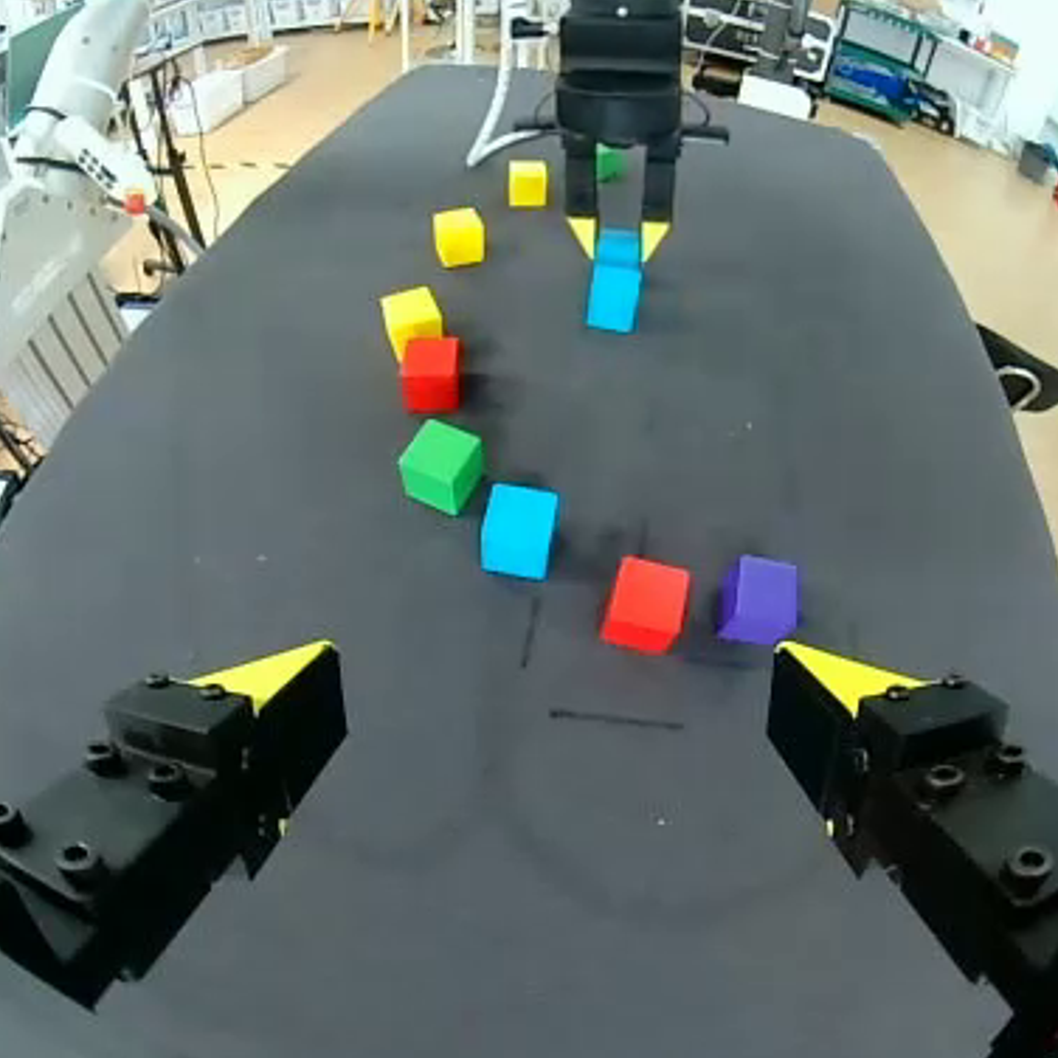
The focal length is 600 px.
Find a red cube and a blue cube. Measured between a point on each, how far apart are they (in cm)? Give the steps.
Red cube: at (651, 597), depth ≈ 24.0 cm
Blue cube: at (519, 513), depth ≈ 25.9 cm
Gap across the image ≈ 6.5 cm
Depth gap = 25.9 - 24.0 = 1.9 cm
Distance = √(gap across the image² + depth gap²) = √(6.5² + 1.9²) = 6.8 cm
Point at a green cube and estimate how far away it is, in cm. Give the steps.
Pixel: (443, 462)
Edge pixels: (422, 503), (460, 427)
Apparent span = √((460 - 422)² + (503 - 427)²) = 85 px
Real span ≈ 4.1 cm
Depth = focal length × real span / apparent span = 600 × 4.1 / 85 = 28.9 cm
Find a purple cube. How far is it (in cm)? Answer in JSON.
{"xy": [758, 612], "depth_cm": 24.0}
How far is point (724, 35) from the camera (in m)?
2.516
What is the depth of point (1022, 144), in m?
3.012
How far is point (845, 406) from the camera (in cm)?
35.7
